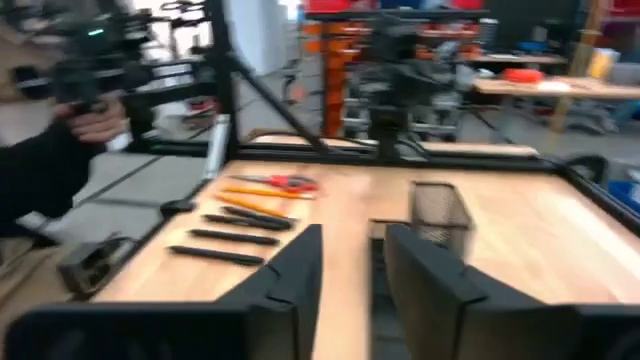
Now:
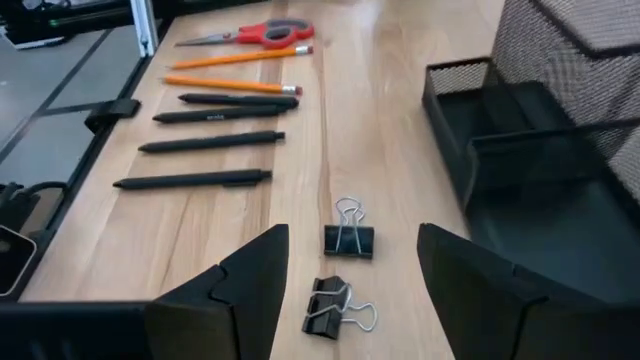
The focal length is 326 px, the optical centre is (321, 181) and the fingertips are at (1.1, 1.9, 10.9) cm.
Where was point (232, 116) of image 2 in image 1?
[251, 225]
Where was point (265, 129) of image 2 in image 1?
[268, 236]
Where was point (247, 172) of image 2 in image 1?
[253, 257]
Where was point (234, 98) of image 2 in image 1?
[254, 215]
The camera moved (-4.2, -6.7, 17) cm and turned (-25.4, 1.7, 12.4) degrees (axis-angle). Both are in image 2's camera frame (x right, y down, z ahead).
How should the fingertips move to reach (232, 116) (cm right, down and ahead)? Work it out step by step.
In image 1: (251, 225)
Lens distortion: small
Corrected for the turn = (251, 225) rotated by (25.4, -1.7, -12.4) degrees = (234, 94)
Shift in y = 94 - 116 = -22 px
Pixels from centre = 94 - 181 = -87 px
Depth = (focal length * move down - pixels from centre * move ahead) / shift = (326 * (-6.7) - (-87) * 17) / (-22) = (-2184.2 - (-1479)) / (-22) = -705.2 / (-22) = 32.1 cm
Right of the camera = (x - centre x) * depth / focal length = (232 - 321) * 32.1 / 326 = -8.8 cm
Down from the camera = (y - centre y) * depth / focal length = (116 - 181) * 32.1 / 326 = -6.4 cm
From the fingertips = (right, down, depth) - fingertips = (-8.8, -6.4, 32.1) - (1.1, 1.9, 10.9) = (-9.9, -8.3, 21.2) cm
Between the fingers? no
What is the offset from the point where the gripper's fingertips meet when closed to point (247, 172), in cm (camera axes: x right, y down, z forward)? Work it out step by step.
In image 1: (253, 257)
Lens distortion: small
Corrected for the turn = (253, 257) rotated by (25.4, -1.7, -12.4) degrees = (246, 125)
Shift in y = 125 - 172 = -47 px
Pixels from centre = 125 - 181 = -56 px
Depth = (focal length * move down - pixels from centre * move ahead) / shift = (326 * (-6.7) - (-56) * 17) / (-47) = (-2184.2 - (-952)) / (-47) = -1232.2 / (-47) = 26.2 cm
Right of the camera = (x - centre x) * depth / focal length = (247 - 321) * 26.2 / 326 = -5.9 cm
Down from the camera = (y - centre y) * depth / focal length = (172 - 181) * 26.2 / 326 = -0.7 cm
From the fingertips = (right, down, depth) - fingertips = (-5.9, -0.7, 26.2) - (1.1, 1.9, 10.9) = (-7.0, -2.6, 15.3) cm
Between the fingers? no
